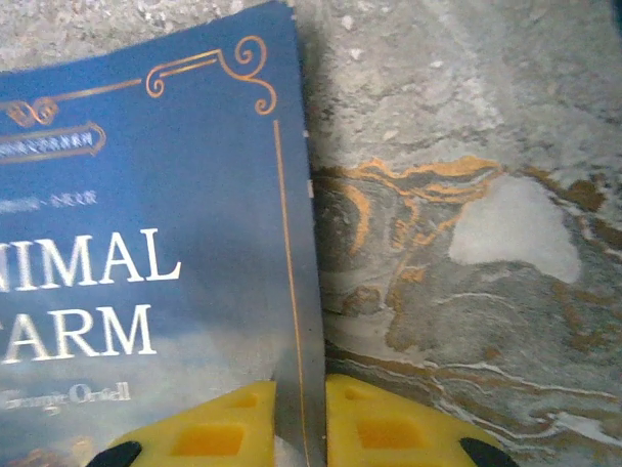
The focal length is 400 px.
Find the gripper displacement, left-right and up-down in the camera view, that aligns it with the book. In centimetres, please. 3.8 centimetres to the left, 2.1 centimetres up
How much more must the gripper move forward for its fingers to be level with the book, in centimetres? about 1.5 centimetres
